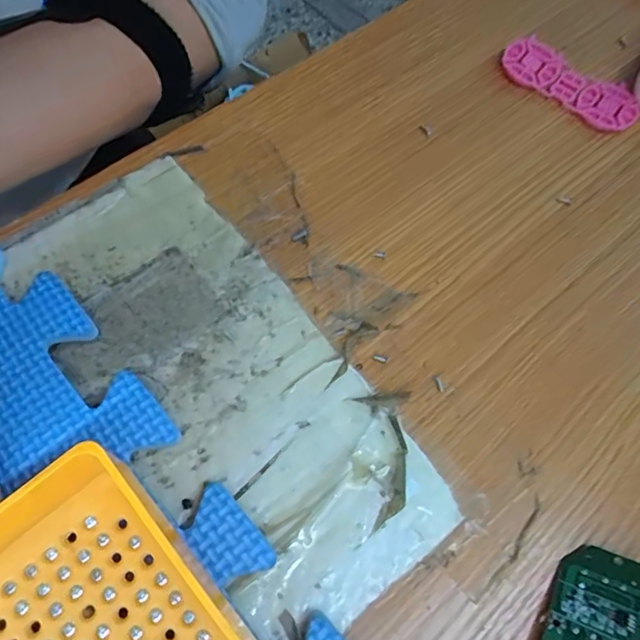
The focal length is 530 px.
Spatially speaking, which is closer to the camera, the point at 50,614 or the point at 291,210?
the point at 50,614

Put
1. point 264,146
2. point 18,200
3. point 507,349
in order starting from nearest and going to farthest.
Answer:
1. point 507,349
2. point 264,146
3. point 18,200

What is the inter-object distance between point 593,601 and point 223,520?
12.9cm

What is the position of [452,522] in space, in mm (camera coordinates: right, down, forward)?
(49, 75, 197)

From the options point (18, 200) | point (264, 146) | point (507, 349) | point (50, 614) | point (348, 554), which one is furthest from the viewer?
point (18, 200)

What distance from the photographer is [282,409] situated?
0.207m

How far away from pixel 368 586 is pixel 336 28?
4.340 feet

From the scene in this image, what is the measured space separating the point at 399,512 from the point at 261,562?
0.052 metres

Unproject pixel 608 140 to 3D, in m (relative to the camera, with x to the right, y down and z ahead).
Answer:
(0.149, -0.093, 0.275)

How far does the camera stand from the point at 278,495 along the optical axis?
195 millimetres

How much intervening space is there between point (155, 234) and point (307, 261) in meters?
0.068

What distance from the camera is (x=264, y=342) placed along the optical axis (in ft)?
0.711

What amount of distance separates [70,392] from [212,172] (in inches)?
4.66

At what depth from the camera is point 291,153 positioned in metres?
0.254

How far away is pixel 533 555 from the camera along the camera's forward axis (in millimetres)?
195

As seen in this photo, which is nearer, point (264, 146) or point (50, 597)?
point (50, 597)

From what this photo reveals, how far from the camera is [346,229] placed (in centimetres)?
24.2

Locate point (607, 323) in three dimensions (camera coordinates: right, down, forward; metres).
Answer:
(0.128, 0.001, 0.238)

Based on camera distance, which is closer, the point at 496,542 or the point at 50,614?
the point at 50,614

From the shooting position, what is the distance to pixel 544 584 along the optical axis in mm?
191

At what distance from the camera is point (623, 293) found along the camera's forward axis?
242mm

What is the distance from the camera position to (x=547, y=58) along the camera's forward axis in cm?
28.8

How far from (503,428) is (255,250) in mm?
127
